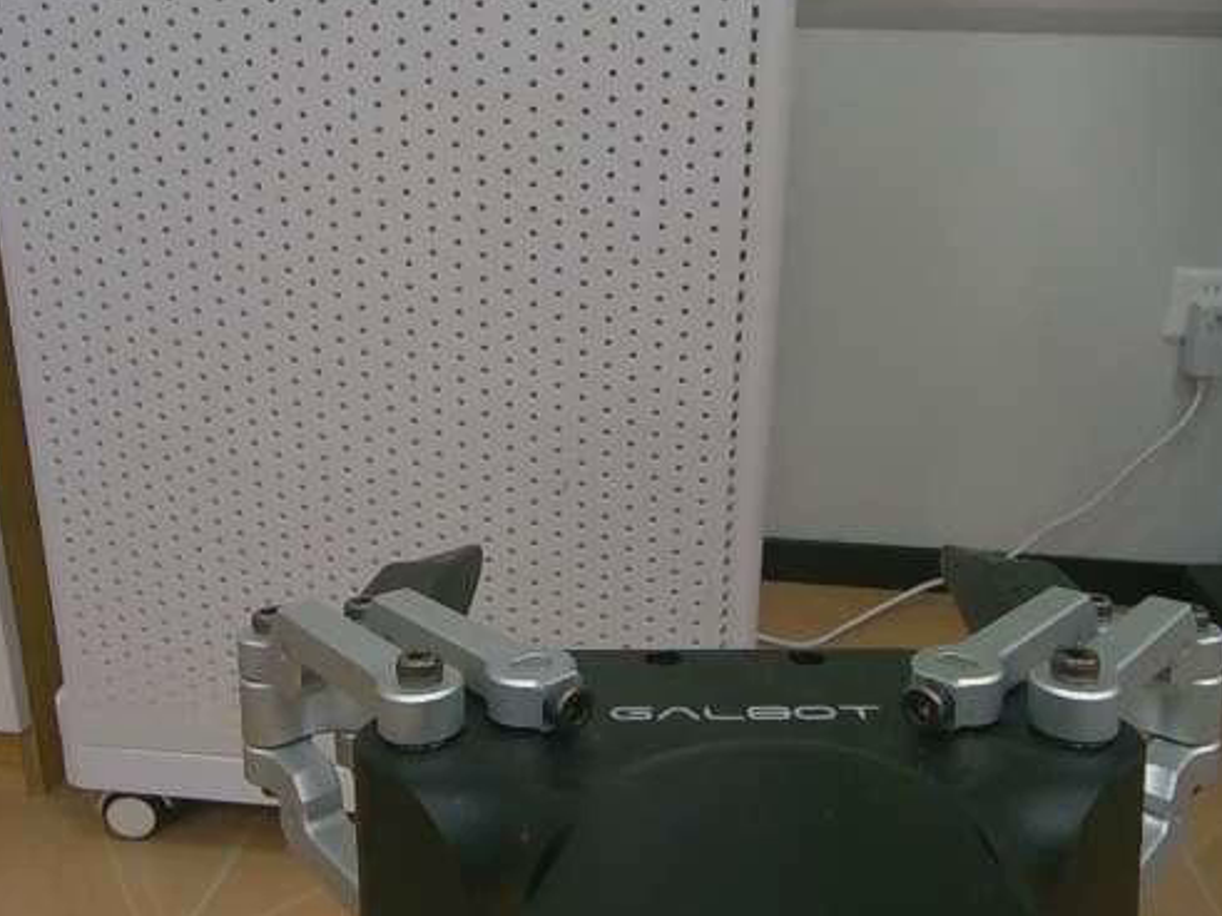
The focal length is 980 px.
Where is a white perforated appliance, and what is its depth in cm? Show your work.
Location: (359, 225)
Endpoints: (6, 265), (775, 265)
Apparent size = 775 - 6 = 769 px
Actual size ≈ 54.0 cm
Distance = focal length · actual size / apparent size = 980 · 54.0 / 769 = 68.8 cm
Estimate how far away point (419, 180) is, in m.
0.648
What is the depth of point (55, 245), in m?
0.682
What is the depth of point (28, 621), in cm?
80.9
